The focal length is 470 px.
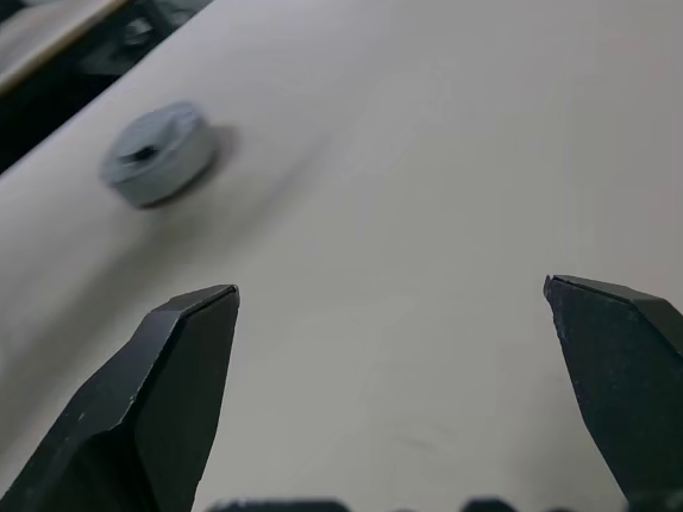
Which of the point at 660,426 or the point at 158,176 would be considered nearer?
the point at 660,426

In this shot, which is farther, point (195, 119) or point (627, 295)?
point (195, 119)

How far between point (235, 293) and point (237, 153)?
281mm

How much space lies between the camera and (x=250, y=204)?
307 mm

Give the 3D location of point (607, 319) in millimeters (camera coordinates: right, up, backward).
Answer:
(46, -11, -82)

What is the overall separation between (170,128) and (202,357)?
304mm

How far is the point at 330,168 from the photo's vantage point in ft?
0.97

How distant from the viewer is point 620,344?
0.08m

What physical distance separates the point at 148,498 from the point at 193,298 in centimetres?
3.5

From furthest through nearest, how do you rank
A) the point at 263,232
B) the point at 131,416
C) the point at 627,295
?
the point at 263,232 > the point at 627,295 > the point at 131,416

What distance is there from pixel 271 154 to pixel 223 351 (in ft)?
0.87

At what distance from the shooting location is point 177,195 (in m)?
0.35

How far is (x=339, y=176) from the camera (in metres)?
0.28

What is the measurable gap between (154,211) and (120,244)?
3.4 cm

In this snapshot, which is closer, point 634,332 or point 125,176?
point 634,332

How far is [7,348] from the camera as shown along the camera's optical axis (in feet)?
1.00

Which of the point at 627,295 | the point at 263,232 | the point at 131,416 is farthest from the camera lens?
the point at 263,232

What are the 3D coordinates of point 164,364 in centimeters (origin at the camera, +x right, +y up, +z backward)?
(-2.5, -1.5, -6.7)

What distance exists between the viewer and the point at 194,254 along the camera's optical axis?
0.29 metres

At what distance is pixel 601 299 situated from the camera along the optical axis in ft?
0.28

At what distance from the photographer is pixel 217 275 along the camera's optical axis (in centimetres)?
26.7

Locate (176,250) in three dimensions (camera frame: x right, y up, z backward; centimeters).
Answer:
(-10.6, 0.4, -30.4)
